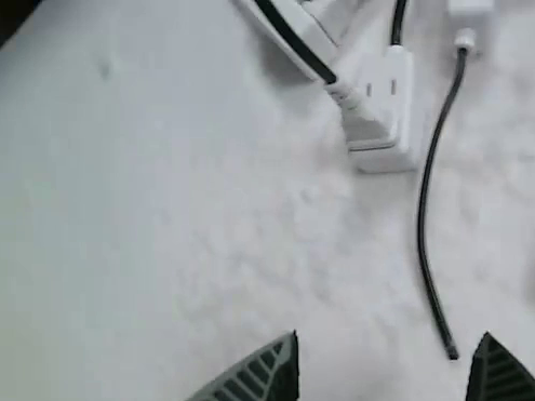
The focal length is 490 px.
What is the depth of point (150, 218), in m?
0.299
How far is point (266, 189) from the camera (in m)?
0.261
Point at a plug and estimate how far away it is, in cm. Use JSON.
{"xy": [388, 150], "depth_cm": 20.7}
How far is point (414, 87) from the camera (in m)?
0.213
